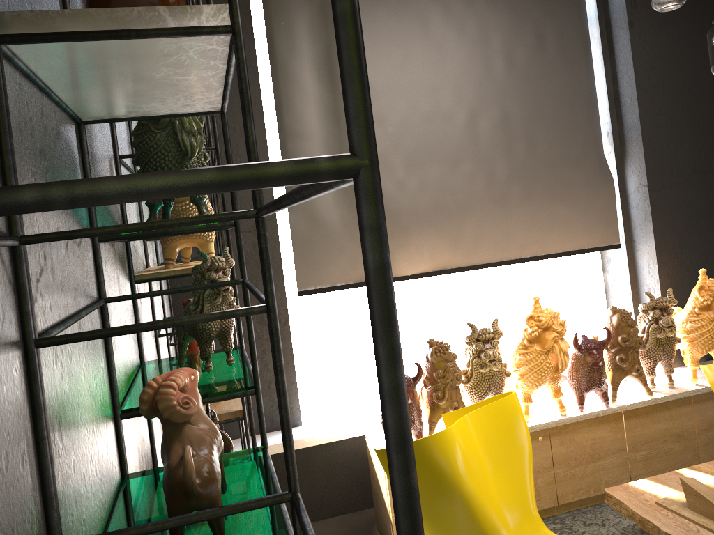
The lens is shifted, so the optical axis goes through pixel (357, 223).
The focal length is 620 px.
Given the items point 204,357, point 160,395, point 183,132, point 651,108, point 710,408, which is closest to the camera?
point 160,395

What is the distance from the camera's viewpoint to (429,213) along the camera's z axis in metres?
3.75

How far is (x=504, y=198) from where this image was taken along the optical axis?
12.8 feet

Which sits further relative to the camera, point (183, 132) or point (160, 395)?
point (183, 132)

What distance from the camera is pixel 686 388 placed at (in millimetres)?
3477

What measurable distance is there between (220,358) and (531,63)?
10.3ft

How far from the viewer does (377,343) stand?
0.83 ft

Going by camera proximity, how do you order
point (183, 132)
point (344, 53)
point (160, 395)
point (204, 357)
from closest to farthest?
1. point (344, 53)
2. point (160, 395)
3. point (183, 132)
4. point (204, 357)

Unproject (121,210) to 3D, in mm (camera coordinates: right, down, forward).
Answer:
(-621, -32, 1626)

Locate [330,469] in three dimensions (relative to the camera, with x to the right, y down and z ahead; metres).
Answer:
(-0.15, 1.44, 3.58)

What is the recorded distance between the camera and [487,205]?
386 cm

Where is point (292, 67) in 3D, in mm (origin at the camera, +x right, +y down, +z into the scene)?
(-376, -909, 3597)

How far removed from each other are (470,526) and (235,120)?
238cm

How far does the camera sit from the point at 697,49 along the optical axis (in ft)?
13.2

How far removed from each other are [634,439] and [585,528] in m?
0.58

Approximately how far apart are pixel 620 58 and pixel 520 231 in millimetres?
1315

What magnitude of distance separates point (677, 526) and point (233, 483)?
2.24 metres

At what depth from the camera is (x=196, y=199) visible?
136 centimetres

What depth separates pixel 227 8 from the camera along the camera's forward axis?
2.45ft

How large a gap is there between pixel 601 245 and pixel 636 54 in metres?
1.24

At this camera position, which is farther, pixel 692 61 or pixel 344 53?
pixel 692 61

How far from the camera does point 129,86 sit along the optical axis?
0.94 metres

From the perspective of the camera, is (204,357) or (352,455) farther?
(352,455)
